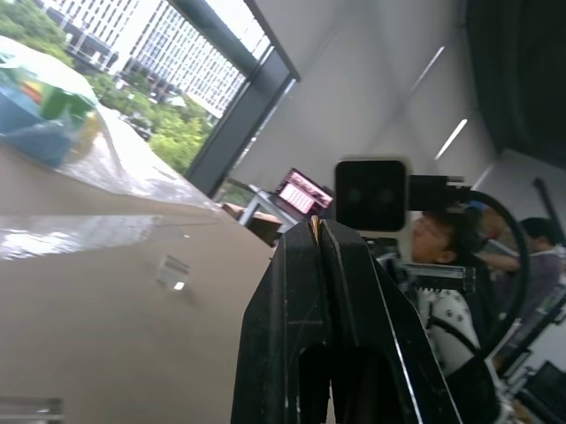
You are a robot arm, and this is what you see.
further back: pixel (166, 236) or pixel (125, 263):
pixel (166, 236)
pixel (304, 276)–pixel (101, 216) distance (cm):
41.9
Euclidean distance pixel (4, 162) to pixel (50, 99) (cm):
10.5
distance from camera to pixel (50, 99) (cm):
44.1
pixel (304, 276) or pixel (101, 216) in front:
pixel (304, 276)
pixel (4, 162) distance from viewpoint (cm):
38.9
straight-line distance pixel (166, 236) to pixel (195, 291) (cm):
12.2
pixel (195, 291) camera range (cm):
39.9
